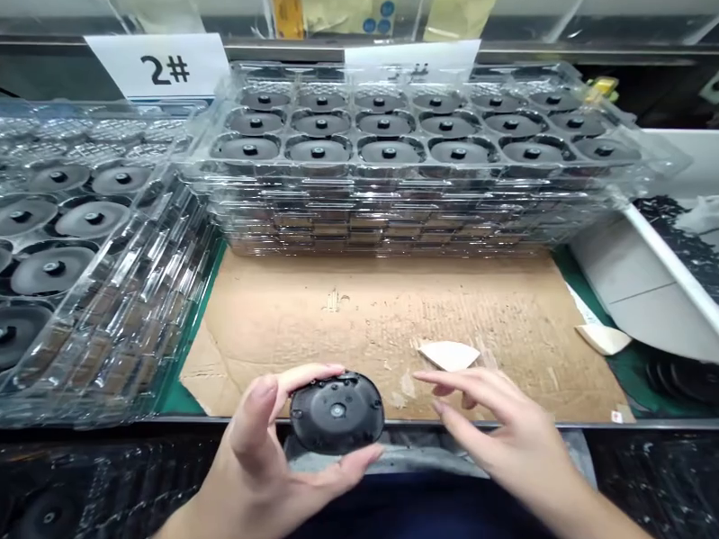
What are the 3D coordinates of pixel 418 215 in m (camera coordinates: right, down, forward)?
(0.068, -0.085, 0.342)

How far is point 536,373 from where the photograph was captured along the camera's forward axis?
347mm

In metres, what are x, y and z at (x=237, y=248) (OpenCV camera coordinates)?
(-0.180, -0.041, 0.395)

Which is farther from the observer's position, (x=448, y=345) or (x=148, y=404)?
(x=448, y=345)

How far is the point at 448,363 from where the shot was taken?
1.077 feet

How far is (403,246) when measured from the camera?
0.413 m

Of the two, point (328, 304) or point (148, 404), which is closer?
point (148, 404)

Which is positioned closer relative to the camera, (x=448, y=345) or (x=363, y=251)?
(x=448, y=345)

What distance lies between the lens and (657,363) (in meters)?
0.344

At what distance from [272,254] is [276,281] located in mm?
58

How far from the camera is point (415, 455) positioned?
30.3 cm

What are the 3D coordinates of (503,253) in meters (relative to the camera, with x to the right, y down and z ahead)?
(0.213, -0.032, 0.442)

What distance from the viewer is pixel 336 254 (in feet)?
1.391

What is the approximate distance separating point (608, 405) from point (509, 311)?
16.2 centimetres

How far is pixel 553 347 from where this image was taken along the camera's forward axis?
0.369 metres

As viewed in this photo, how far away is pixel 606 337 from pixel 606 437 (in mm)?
259

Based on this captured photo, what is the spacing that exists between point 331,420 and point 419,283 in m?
0.275

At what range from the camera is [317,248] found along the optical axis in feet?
1.329

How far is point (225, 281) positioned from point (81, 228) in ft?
0.573

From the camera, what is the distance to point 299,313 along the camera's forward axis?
36.2 centimetres

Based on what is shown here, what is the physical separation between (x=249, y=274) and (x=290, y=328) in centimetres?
12.4
